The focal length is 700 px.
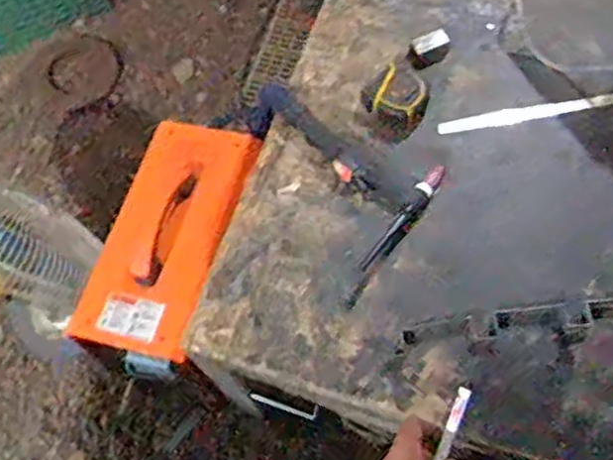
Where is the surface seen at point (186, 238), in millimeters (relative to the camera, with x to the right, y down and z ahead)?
(-190, 13, 1119)

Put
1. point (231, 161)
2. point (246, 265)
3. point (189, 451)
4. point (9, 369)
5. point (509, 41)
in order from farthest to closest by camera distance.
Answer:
point (9, 369) > point (189, 451) > point (231, 161) > point (509, 41) > point (246, 265)

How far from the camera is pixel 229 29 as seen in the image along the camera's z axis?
200.7 centimetres

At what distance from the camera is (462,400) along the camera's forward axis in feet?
2.081

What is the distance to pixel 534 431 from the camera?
29.07 inches

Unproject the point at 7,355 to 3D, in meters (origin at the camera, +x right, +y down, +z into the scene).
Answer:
(-0.689, 0.289, 1.649)

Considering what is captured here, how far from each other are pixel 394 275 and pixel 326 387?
15.2 cm

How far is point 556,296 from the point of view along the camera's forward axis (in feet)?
2.610

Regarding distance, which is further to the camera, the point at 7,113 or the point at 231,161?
the point at 7,113

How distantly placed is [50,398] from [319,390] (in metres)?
1.038

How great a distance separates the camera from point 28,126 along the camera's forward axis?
6.215ft

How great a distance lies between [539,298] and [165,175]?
62.6cm

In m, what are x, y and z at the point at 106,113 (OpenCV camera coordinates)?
(-0.537, -0.313, 1.909)

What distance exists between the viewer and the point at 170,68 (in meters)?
1.949

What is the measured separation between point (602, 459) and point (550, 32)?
0.554 meters

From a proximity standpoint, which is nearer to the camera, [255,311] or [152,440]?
[255,311]

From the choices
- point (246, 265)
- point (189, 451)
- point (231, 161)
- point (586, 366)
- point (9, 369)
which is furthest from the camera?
point (9, 369)

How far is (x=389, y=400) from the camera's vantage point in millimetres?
763

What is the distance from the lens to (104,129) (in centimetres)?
190.6

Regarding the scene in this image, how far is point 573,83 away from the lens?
0.904 metres

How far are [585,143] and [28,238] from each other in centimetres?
94.0

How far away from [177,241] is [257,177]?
25.9cm

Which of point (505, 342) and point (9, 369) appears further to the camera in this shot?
point (9, 369)
